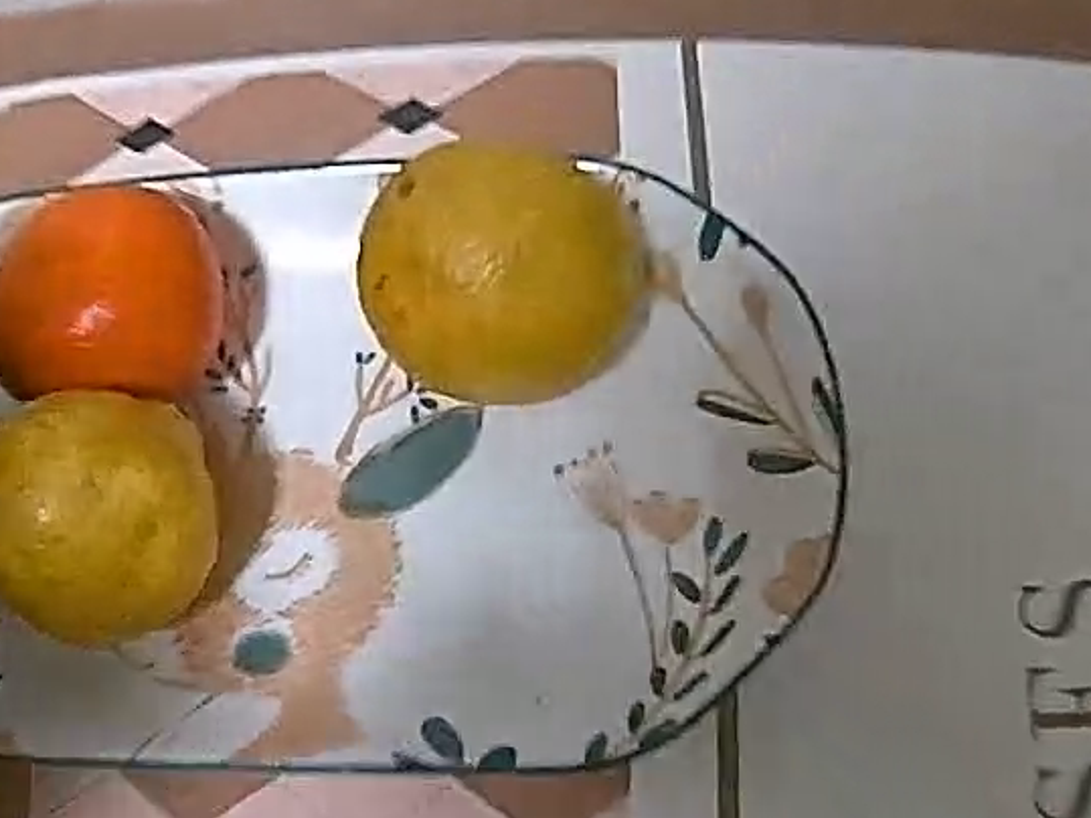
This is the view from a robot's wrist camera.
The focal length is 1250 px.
### Verify: width of the lemon @ (x=494, y=266) > 4.5 cm?
Yes

### How far does the plate lie from the point of view of this shot?
It's about 28.9 cm away.

### Can you tell how far the lemon @ (x=494, y=266) is from the camera?
Maybe 25.5 cm.

### how far is it the lemon @ (x=494, y=266) to the plate @ (x=450, y=586)
Roughly 7.5 cm.

